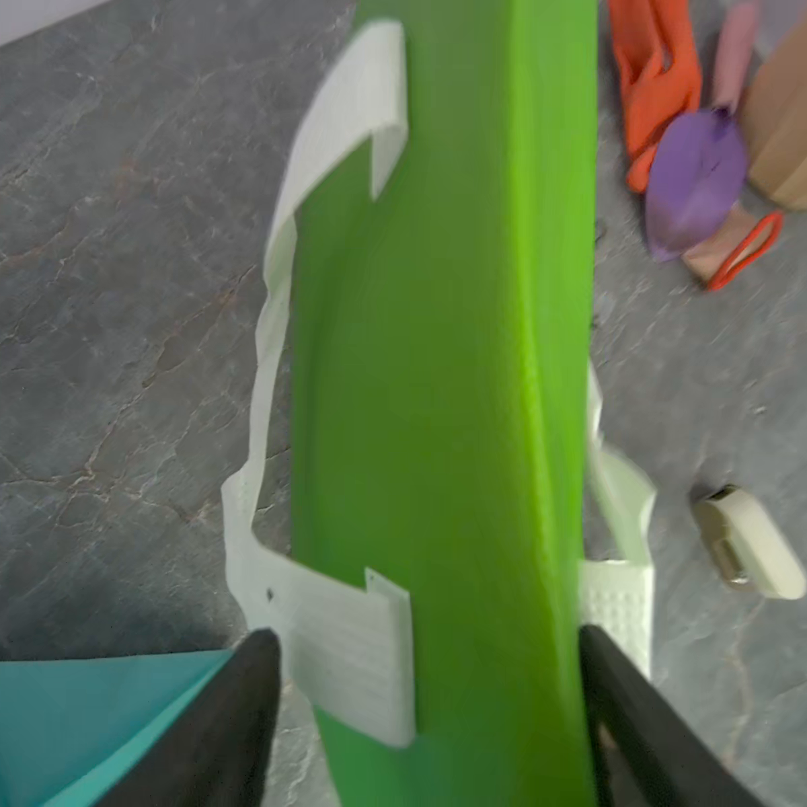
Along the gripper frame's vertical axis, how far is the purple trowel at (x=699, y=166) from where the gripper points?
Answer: The up/down move of the end effector in its own frame that lines it up with the purple trowel at (x=699, y=166) is 80 millimetres up.
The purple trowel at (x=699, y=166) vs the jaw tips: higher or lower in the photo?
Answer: In the photo, the purple trowel at (x=699, y=166) appears higher than the jaw tips.
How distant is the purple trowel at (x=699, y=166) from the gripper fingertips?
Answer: The distance from the fingertips to the purple trowel at (x=699, y=166) is 367 millimetres.
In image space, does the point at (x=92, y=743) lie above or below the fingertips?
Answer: In the camera image, the point at (x=92, y=743) is below the fingertips.
